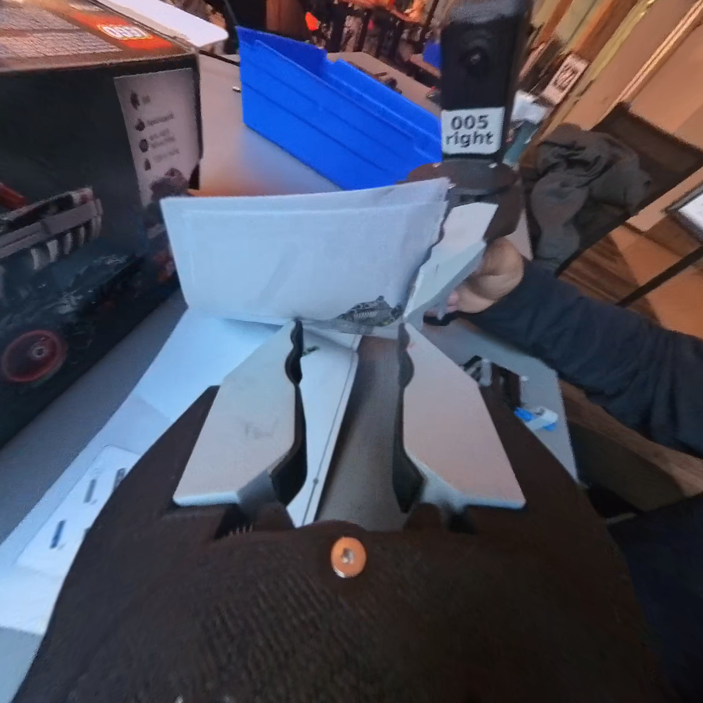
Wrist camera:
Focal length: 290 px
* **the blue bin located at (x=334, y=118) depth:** 38.4cm
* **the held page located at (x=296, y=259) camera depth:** 12.1cm
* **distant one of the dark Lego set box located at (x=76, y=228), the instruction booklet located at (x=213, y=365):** the instruction booklet
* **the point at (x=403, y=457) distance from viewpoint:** 7.2cm
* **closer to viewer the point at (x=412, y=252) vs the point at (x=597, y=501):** the point at (x=412, y=252)
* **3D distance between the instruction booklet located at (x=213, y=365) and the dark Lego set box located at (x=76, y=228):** 10.1cm
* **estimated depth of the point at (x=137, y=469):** 6.8cm
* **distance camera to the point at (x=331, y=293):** 13.2cm
